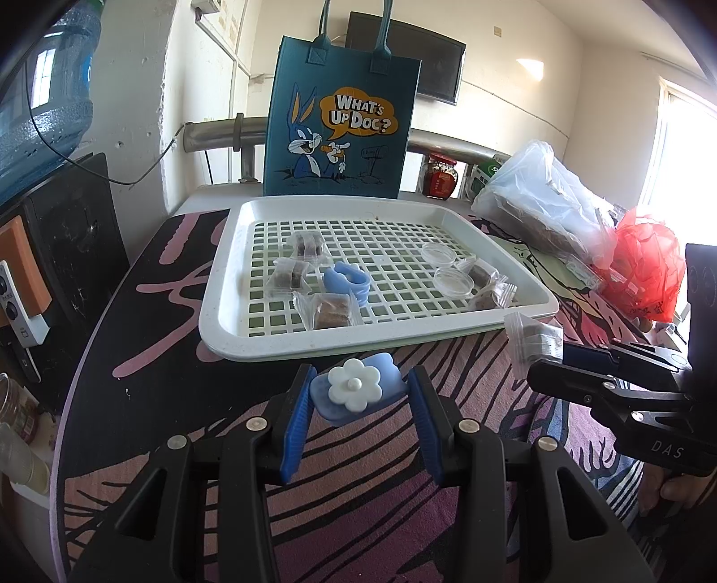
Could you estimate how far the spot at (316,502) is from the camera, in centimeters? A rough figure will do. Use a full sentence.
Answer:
In camera coordinates, the spot at (316,502) has a depth of 11 centimeters.
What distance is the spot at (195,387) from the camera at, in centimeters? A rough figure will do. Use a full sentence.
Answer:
In camera coordinates, the spot at (195,387) has a depth of 14 centimeters.
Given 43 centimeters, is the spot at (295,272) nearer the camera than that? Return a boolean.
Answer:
True
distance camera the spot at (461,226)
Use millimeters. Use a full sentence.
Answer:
The z-distance from the camera to the spot at (461,226) is 358 millimeters.
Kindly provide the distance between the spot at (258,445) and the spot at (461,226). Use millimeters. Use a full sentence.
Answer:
distance from the spot at (258,445) to the spot at (461,226) is roughly 367 millimeters
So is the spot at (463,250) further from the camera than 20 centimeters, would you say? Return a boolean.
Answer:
True
